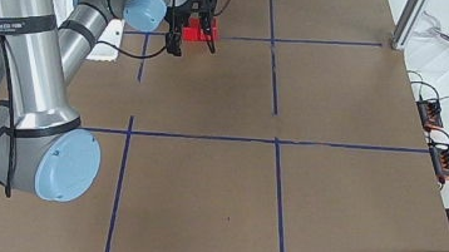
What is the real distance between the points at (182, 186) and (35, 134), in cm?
52.9
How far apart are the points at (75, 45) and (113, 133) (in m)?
0.385
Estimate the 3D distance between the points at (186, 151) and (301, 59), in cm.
48.8
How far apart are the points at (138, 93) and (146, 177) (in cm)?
28.9
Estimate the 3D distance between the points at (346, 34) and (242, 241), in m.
0.810
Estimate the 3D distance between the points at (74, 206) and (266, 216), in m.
0.464
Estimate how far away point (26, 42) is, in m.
0.654
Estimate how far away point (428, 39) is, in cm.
162.0
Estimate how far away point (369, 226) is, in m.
1.097
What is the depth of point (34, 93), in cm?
68.1
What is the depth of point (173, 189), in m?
1.148
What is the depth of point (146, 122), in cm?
127.2
